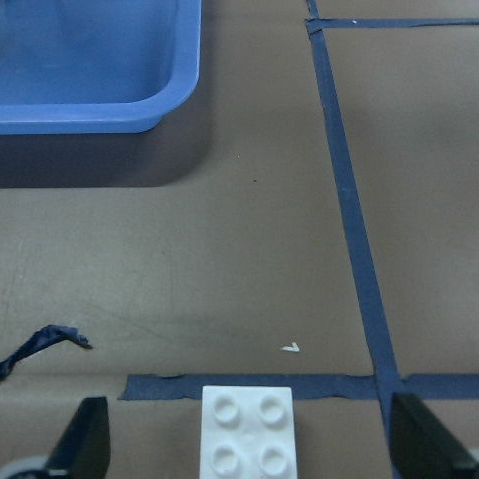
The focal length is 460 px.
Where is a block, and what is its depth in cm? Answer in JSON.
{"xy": [246, 441], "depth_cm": 15.2}
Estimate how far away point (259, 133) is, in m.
0.260
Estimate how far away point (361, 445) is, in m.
0.171
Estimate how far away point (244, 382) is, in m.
0.185
